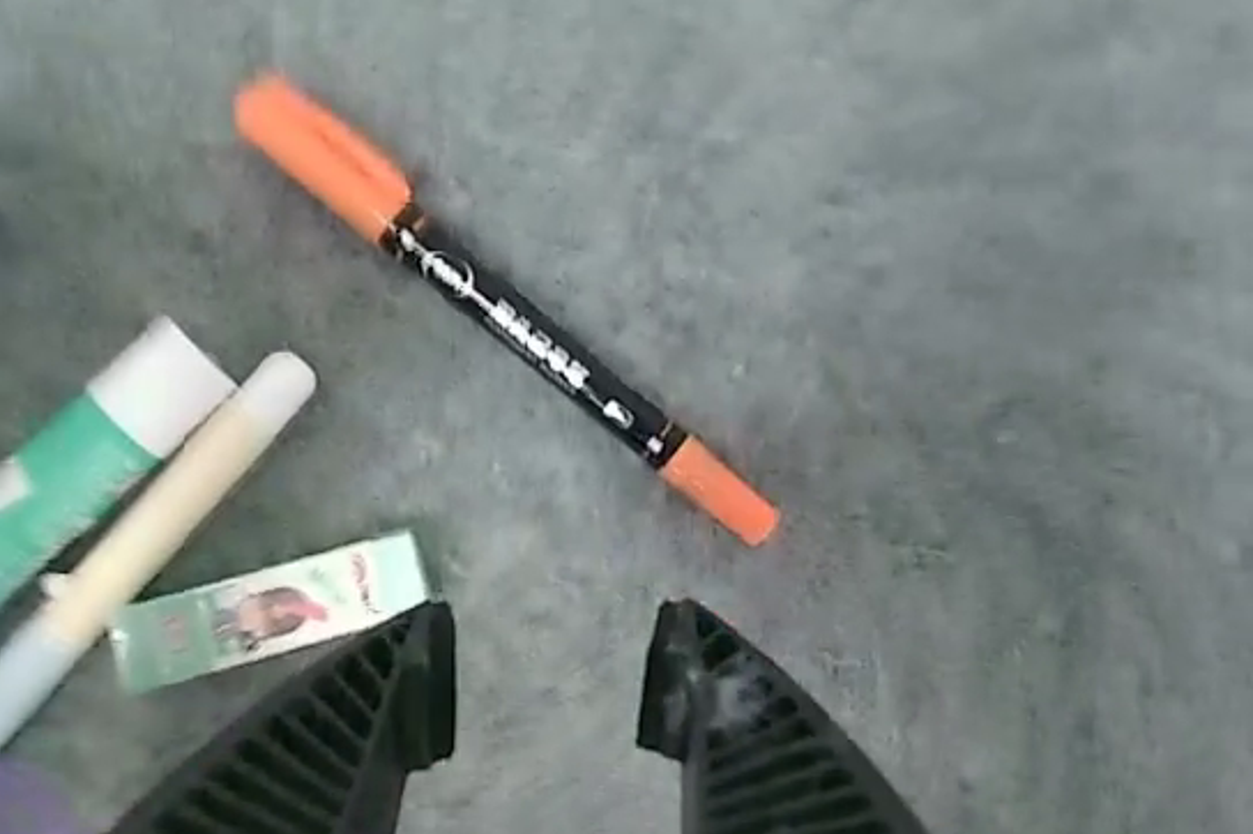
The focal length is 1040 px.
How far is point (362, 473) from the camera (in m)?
0.22
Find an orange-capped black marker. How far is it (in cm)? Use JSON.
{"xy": [505, 325], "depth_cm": 21.3}
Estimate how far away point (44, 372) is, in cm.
21.6
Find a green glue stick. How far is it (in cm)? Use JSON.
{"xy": [44, 498], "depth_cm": 19.5}
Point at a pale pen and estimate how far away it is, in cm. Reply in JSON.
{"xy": [127, 558], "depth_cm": 20.3}
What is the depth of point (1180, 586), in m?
0.22
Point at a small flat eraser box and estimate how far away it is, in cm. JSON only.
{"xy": [266, 604], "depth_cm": 19.6}
